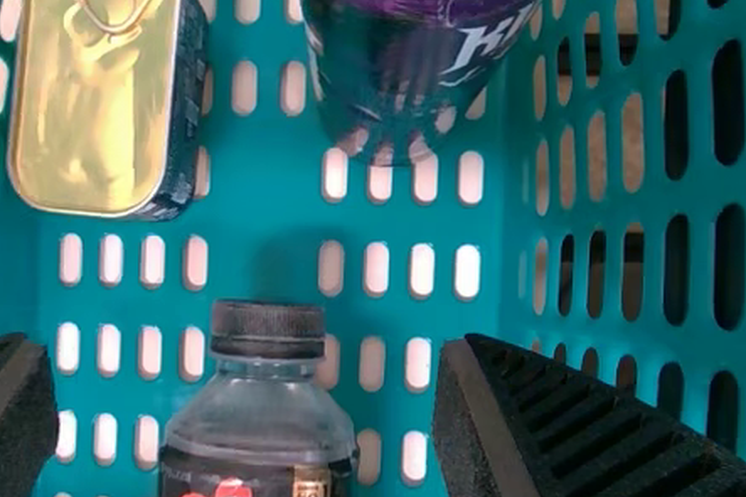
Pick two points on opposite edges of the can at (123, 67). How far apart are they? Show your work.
True size ≈ 6.8 cm
Edge pixels: (17, 58), (204, 75)
Size in pixels = √((204 - 17)² + (75 - 58)²) = 188 px
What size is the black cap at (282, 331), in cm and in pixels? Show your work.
True size ≈ 3.8 cm
Edge pixels: (211, 326), (323, 335)
Size in pixels = √((323 - 211)² + (335 - 326)²) = 112 px
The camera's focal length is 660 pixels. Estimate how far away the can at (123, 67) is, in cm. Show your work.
Distance = focal length × true size / size in pixels = 660 × 6.8 / 188 = 23.9 cm
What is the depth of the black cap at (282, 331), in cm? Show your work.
Distance = focal length × true size / size in pixels = 660 × 3.8 / 112 = 22.4 cm
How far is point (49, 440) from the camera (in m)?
0.120
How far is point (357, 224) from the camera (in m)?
0.266
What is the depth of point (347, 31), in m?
0.138
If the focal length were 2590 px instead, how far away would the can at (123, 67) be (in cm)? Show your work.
Distance = focal length × true size / size in pixels = 2590 × 6.8 / 188 = 93.7 cm
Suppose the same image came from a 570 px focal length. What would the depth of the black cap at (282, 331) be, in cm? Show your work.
Distance = focal length × true size / size in pixels = 570 × 3.8 / 112 = 19.3 cm
